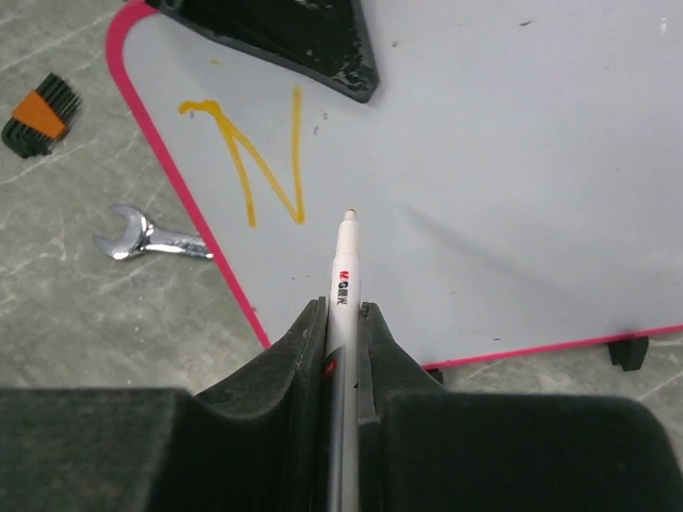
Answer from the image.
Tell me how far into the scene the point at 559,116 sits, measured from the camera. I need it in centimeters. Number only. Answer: 20.0
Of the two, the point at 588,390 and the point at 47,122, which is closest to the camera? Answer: point at 588,390
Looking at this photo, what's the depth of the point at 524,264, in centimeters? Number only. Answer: 27.1
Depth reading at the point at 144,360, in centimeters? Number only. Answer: 39.6
